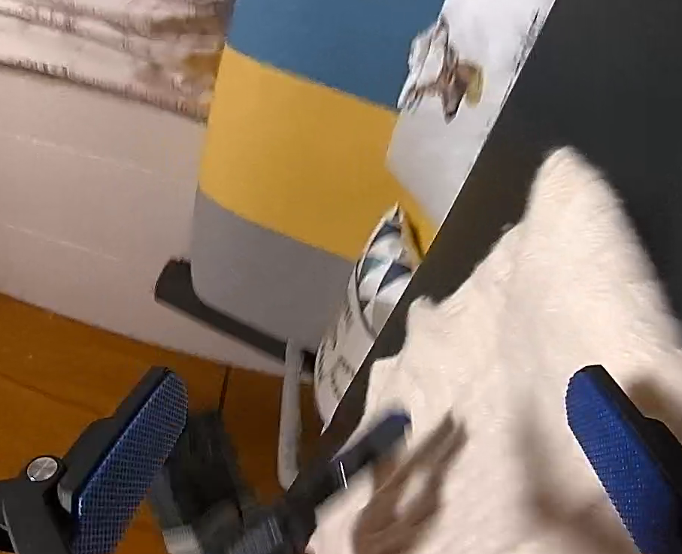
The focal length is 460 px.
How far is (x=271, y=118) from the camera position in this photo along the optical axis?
3.140ft

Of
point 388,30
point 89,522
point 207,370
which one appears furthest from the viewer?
point 207,370

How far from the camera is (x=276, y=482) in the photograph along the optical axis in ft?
4.961

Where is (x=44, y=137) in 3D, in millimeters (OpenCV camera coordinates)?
(-966, -423, 1218)

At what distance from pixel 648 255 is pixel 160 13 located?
107.1 centimetres

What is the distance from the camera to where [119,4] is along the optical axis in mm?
852

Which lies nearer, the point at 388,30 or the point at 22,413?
the point at 388,30

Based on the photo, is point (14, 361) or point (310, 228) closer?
point (310, 228)

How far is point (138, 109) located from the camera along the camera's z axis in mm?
1185

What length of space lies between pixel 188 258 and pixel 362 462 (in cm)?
139.2

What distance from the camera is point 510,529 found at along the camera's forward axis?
0.208 metres

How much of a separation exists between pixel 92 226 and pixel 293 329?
805 millimetres

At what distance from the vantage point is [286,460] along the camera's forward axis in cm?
106.4

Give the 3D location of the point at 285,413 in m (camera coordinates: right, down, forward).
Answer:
(-0.149, 0.360, 1.180)

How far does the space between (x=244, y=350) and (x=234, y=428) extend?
328 mm

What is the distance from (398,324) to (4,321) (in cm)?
181.6

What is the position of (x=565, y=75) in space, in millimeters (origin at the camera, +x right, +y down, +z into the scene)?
(154, -137, 270)

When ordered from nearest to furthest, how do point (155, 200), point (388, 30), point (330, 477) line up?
point (330, 477)
point (388, 30)
point (155, 200)

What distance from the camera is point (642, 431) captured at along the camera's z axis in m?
0.073

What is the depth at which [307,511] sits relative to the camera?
0.211 metres

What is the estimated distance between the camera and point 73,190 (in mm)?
1350

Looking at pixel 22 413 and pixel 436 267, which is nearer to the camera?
pixel 436 267

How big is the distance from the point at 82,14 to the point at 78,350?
125.6cm
